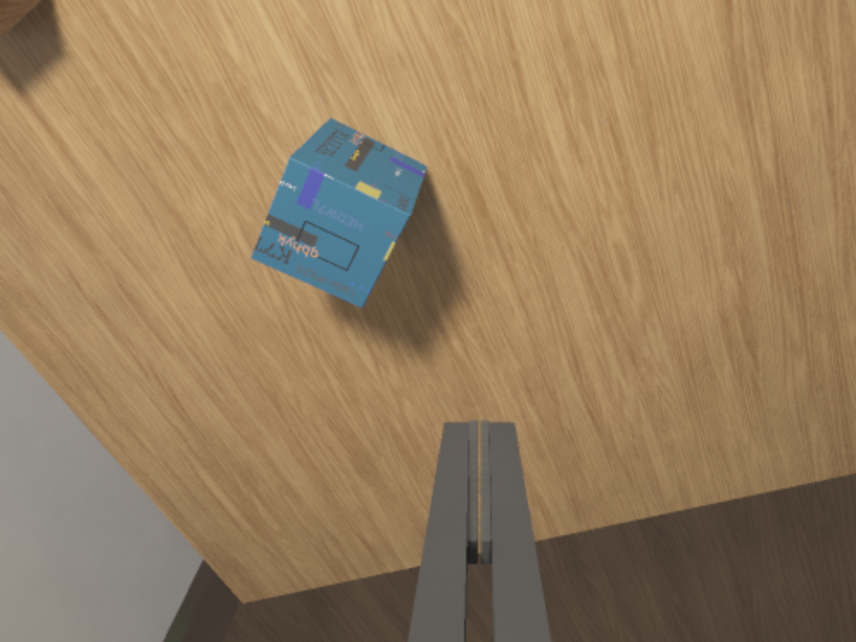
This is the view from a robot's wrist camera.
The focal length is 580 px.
(1) fingertips—the box at (339, 211) distance?
1) 57.1 centimeters
2) 23.9 centimeters
3) 37.0 centimeters
Solution: 2
(2) Does reaching the surface at (356, 237) mean moving the hand left or right?
1) right
2) left
Solution: 2
(3) How far must you still advance to be level with the surface at (532, 333)?
1) 31.8 centimeters
2) 18.2 centimeters
3) 55.7 centimeters
Solution: 1
(4) How far must I push the gripper forward so the fingertips line up with the surface at (468, 195)?
1) 31.7 centimeters
2) 20.3 centimeters
3) 12.9 centimeters
4) 49.6 centimeters
Solution: 1
(5) What is the projected distance from the fingertips to the surface at (356, 237) along the approach direction?
1) 22.0 centimeters
2) 42.0 centimeters
Solution: 1
(6) How far do I shift left or right to line up with the surface at (532, 333)?
1) left: 4.9 centimeters
2) right: 4.9 centimeters
Solution: 2
